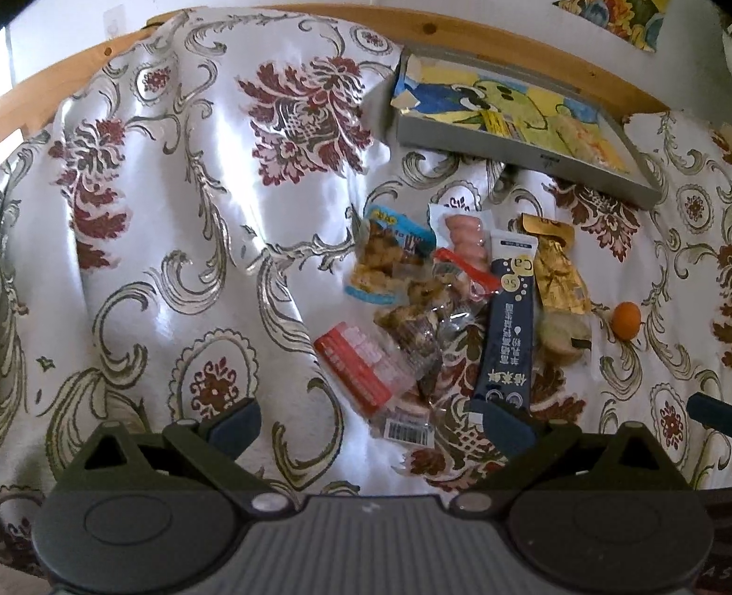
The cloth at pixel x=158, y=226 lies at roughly 9.3 inches from the camera.
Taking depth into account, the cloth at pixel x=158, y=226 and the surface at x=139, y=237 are 0.8 inches apart.
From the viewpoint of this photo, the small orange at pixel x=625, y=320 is 10.3 inches away.
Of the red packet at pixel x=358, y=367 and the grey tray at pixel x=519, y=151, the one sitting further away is the grey tray.
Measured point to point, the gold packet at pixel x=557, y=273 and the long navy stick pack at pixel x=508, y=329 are 3.8 inches apart.
